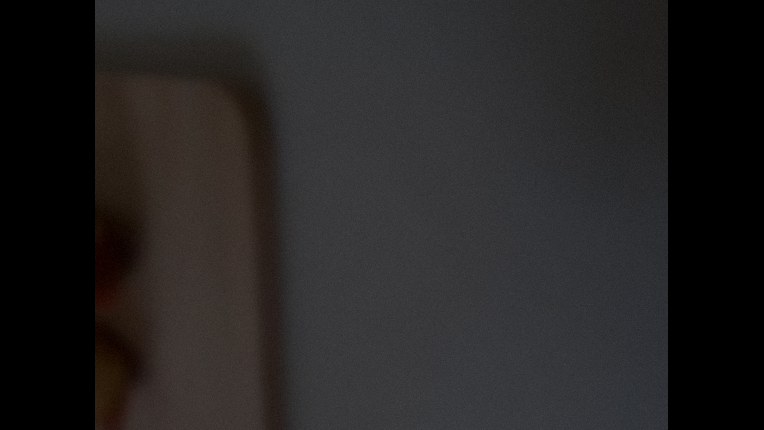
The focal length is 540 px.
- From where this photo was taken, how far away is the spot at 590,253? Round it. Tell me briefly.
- The spot at 590,253 sits about 11 centimeters away.
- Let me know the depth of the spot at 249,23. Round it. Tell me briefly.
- I'd estimate 14 centimeters.
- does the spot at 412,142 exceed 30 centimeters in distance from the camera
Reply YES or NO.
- NO.
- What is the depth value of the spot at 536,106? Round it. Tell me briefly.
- 11 centimeters or so.
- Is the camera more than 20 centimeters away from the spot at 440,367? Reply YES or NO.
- NO.
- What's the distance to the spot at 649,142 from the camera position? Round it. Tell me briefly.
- It's roughly 10 centimeters from the lens.
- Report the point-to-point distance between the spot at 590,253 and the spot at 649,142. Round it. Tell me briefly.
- Close to 2 centimeters.
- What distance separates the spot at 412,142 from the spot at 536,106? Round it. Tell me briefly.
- About 3 centimeters apart.
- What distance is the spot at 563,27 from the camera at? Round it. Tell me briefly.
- It's about 10 centimeters away.
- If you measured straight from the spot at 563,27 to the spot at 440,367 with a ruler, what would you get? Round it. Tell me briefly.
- Somewhere around 8 centimeters.
